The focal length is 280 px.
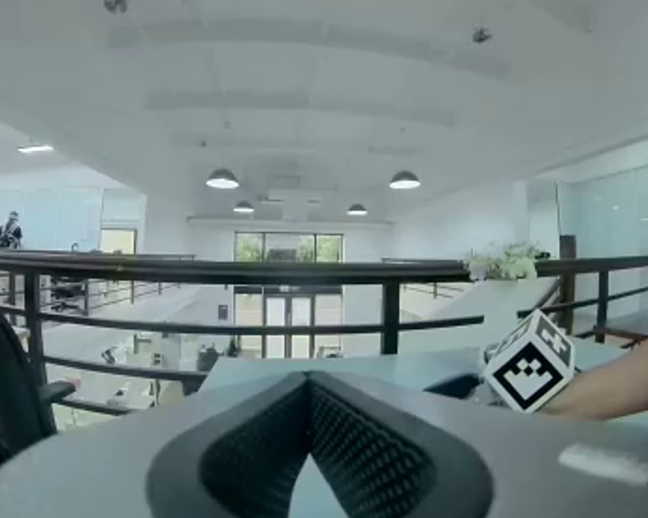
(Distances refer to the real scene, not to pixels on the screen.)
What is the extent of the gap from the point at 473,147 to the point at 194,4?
4636 mm

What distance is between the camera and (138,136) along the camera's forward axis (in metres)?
3.993

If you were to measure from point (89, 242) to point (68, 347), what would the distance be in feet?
9.720

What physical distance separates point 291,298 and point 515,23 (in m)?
7.557

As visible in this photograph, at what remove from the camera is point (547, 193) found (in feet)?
14.507

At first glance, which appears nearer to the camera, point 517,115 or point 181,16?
point 181,16

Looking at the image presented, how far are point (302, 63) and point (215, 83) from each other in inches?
52.53

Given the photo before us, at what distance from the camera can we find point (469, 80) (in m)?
3.435

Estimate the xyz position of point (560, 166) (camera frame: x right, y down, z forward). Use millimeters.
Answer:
(3040, -1108, 2980)

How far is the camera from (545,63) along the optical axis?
8.887 ft

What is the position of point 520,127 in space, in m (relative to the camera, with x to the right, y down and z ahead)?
(2.840, -1.814, 3.404)

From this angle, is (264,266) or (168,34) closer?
(264,266)

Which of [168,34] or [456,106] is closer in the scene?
[168,34]

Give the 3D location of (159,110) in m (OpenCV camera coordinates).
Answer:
(-2.609, -2.353, 3.733)

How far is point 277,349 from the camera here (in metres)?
7.751

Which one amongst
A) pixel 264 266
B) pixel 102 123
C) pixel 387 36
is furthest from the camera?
pixel 102 123

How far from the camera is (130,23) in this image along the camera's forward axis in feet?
6.827

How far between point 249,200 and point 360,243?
112.41 inches

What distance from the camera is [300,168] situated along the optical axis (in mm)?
5931

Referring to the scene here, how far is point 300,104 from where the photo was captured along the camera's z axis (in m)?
4.174

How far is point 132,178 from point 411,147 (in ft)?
17.621

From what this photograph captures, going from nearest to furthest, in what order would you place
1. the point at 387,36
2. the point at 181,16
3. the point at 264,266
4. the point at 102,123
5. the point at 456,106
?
the point at 264,266 → the point at 181,16 → the point at 387,36 → the point at 102,123 → the point at 456,106

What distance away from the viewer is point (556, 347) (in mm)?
242
